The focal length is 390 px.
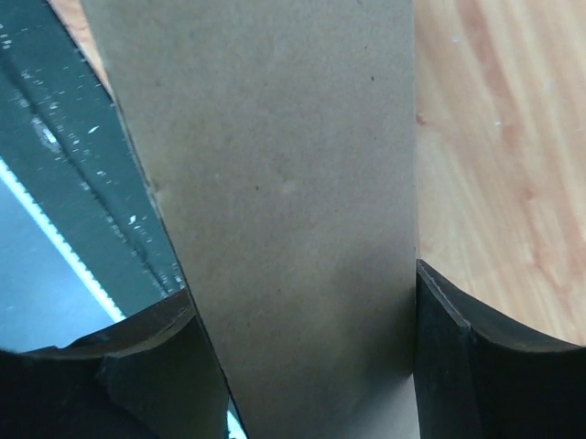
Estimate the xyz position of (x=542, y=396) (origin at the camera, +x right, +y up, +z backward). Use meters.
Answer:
(0.034, -0.024, -0.050)

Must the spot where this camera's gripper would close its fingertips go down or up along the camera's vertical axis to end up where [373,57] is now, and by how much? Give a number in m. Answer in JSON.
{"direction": "up", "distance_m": 0.049}

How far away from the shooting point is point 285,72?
2.56 inches

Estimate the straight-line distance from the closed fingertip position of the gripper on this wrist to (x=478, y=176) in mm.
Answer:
210

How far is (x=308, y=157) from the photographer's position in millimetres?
71

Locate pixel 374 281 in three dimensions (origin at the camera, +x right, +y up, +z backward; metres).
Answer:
(0.020, -0.015, -0.093)

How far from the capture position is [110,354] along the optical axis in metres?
0.06

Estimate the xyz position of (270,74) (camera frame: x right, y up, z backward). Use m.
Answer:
(-0.003, 0.023, -0.064)

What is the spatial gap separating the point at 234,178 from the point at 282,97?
0.02 m

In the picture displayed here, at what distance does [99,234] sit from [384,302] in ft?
1.10

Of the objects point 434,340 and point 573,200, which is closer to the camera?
point 434,340

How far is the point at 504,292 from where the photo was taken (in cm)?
33.0

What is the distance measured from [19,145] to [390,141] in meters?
0.37

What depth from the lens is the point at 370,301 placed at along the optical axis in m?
0.09

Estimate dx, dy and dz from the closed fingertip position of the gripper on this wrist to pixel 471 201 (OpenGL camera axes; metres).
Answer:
(0.138, 0.032, -0.156)

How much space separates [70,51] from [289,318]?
0.33m

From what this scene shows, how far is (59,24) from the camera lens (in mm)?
309

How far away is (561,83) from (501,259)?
0.14 m

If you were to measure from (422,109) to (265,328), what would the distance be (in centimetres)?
25.6

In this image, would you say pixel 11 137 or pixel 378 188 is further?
pixel 11 137

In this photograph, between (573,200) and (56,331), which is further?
(56,331)

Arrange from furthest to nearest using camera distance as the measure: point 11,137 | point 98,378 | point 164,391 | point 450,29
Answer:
1. point 11,137
2. point 450,29
3. point 164,391
4. point 98,378

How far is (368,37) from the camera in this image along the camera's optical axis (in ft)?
0.24

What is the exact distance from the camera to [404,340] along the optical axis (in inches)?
4.18

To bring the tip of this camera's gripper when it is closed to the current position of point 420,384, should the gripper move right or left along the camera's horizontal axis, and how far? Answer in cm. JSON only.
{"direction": "right", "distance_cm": 3.1}

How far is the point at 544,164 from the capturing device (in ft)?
0.94

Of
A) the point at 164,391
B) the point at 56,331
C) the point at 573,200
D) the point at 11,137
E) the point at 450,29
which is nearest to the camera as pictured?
the point at 164,391
